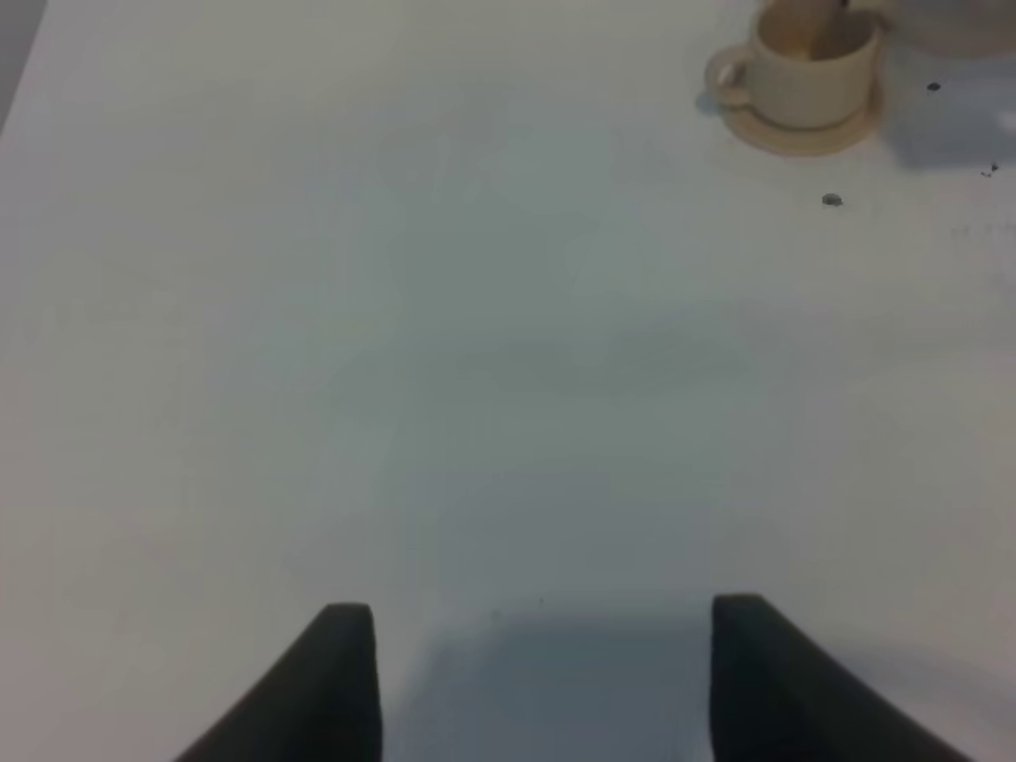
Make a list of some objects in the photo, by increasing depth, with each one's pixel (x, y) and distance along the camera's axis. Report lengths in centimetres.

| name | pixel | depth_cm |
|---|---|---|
| beige ceramic mug | [804, 64] | 38.4 |
| beige coaster | [743, 123] | 42.3 |

